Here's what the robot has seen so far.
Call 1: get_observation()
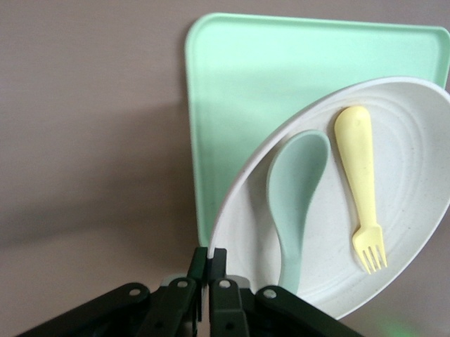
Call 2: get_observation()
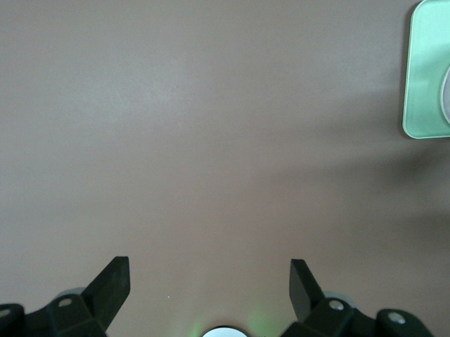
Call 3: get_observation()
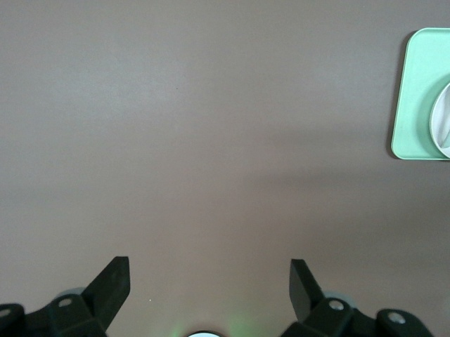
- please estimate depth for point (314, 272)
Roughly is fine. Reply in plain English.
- As far as I can tell, point (314, 272) is 663mm from the camera.
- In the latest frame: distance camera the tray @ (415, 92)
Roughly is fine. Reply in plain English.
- Measured from the camera, the tray @ (415, 92) is 572mm away.
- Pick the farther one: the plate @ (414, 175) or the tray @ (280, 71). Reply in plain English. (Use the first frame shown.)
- Of the plate @ (414, 175) and the tray @ (280, 71), the one sitting further away is the tray.
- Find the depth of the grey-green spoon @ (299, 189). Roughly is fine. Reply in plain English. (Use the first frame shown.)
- The distance between the lens and the grey-green spoon @ (299, 189) is 163mm.
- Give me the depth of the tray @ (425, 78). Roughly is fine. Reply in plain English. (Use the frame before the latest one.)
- The depth of the tray @ (425, 78) is 546mm.
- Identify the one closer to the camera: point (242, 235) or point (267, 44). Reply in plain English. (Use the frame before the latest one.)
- Between point (242, 235) and point (267, 44), the lens is nearest to point (267, 44).
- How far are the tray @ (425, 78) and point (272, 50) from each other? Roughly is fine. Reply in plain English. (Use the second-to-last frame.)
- The direct distance between the tray @ (425, 78) and point (272, 50) works out to 315mm.
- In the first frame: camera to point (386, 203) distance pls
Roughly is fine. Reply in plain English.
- The picture puts point (386, 203) at a depth of 206mm.
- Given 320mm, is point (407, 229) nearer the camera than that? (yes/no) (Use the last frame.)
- No.
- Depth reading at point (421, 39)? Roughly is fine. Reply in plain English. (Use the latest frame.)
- The z-distance from the camera to point (421, 39) is 549mm.
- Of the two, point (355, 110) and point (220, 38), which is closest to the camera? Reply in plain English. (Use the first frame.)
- Of point (355, 110) and point (220, 38), the one in front from the camera's view is point (355, 110).
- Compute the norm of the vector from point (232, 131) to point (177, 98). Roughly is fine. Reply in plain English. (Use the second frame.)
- Point (232, 131) and point (177, 98) are 134mm apart.
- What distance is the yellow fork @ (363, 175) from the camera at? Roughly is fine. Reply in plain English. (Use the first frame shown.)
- From the lens, the yellow fork @ (363, 175) is about 179mm away.
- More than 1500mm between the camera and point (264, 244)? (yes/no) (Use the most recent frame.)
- No.
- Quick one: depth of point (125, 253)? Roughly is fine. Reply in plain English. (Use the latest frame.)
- From where the picture was taken, point (125, 253) is about 642mm away.
